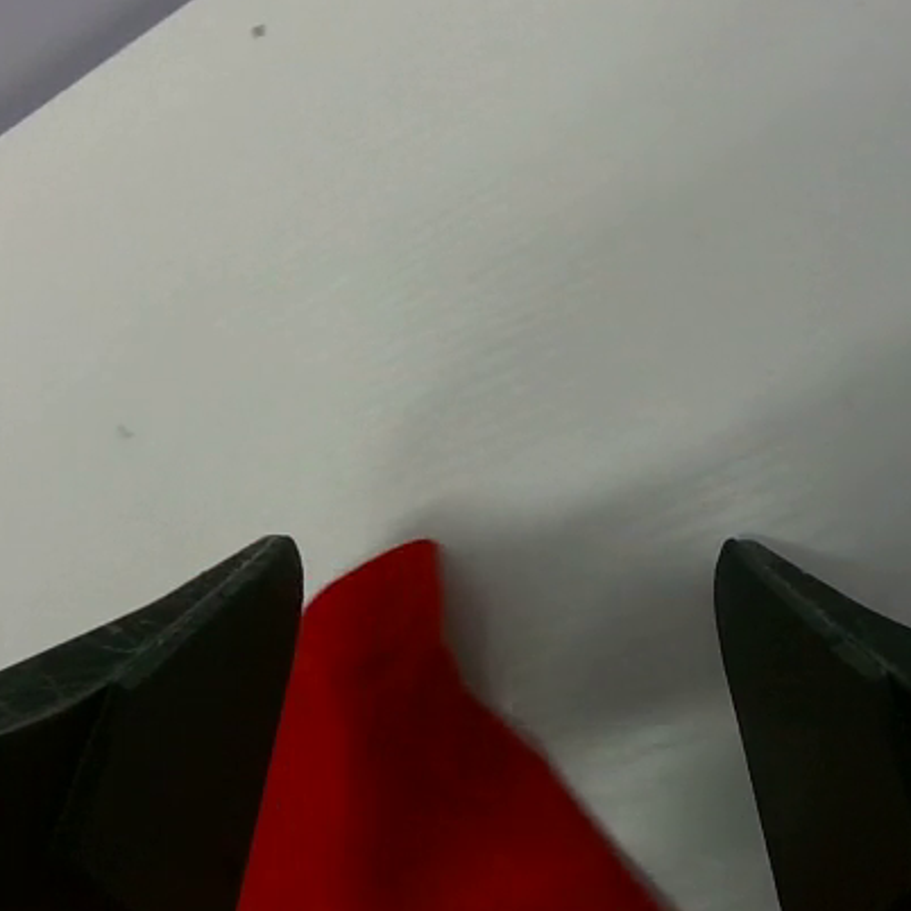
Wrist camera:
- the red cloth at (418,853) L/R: Left
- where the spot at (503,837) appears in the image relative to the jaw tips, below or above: Below
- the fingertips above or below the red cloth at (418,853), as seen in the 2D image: Above
